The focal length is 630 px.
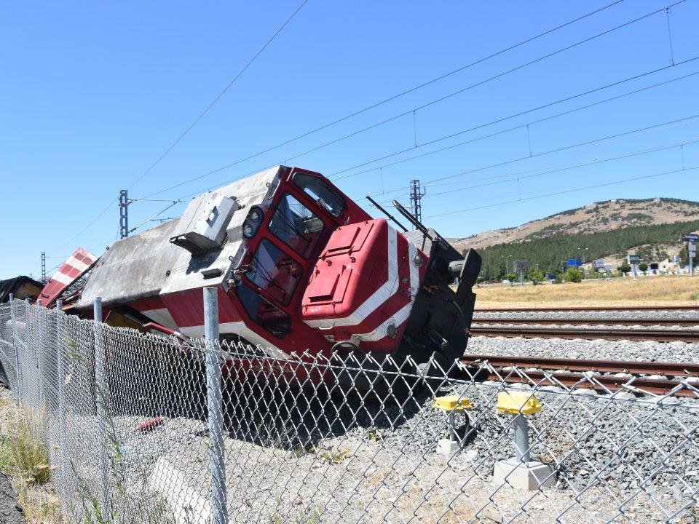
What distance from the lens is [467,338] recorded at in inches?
366

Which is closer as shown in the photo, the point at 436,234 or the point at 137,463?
the point at 137,463

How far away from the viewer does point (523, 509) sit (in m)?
2.15

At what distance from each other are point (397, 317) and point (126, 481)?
4228mm

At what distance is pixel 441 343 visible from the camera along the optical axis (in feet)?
28.5

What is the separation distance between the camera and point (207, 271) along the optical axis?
771 centimetres

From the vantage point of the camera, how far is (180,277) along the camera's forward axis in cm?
841

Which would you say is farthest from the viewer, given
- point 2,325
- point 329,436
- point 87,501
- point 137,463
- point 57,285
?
point 57,285

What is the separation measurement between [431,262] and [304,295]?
6.64 feet

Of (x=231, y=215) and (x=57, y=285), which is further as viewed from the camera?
(x=57, y=285)

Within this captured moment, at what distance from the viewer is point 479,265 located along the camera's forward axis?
29.5 feet

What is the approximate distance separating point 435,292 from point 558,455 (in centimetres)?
356

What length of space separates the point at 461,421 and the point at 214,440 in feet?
13.7

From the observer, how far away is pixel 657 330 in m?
12.7

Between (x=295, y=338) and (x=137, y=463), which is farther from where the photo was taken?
(x=295, y=338)

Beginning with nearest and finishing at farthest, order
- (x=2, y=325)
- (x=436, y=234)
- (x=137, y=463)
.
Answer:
(x=137, y=463)
(x=436, y=234)
(x=2, y=325)

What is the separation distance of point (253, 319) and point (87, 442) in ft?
8.88

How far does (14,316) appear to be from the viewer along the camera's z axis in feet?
29.4

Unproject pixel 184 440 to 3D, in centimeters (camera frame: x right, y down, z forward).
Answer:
(-176, 191, 665)

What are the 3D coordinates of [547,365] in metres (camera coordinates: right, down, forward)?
(3.07, 1.61, 9.74)

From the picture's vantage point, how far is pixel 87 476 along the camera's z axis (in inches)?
214

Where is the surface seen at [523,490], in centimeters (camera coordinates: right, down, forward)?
(136, 179, 489)

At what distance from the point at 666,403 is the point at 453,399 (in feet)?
13.3
